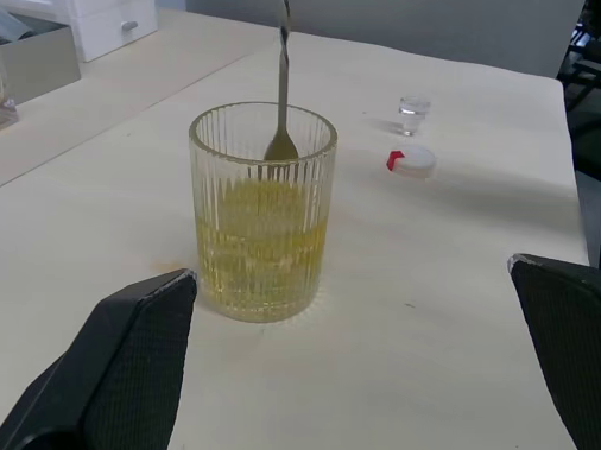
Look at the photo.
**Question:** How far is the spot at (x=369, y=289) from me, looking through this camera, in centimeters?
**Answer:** 27.7cm

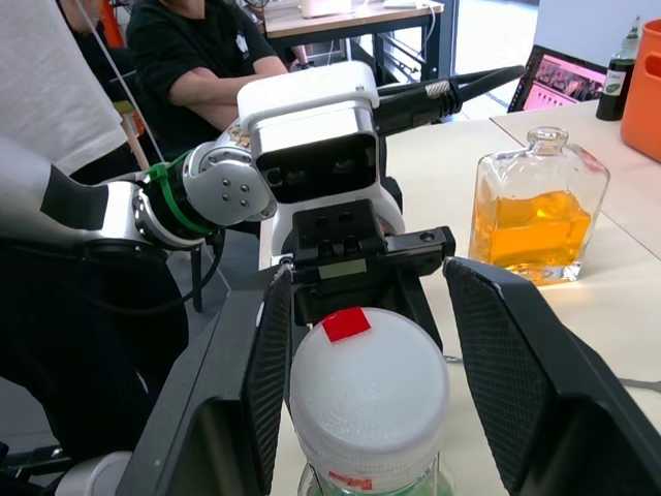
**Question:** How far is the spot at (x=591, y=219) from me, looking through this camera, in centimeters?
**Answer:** 34.4cm

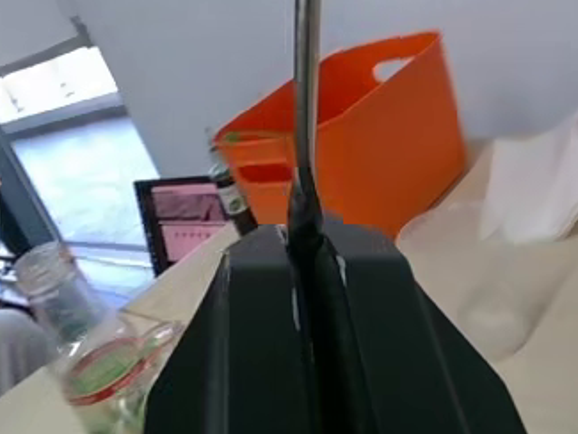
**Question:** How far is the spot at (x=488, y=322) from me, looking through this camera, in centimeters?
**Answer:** 50.5cm

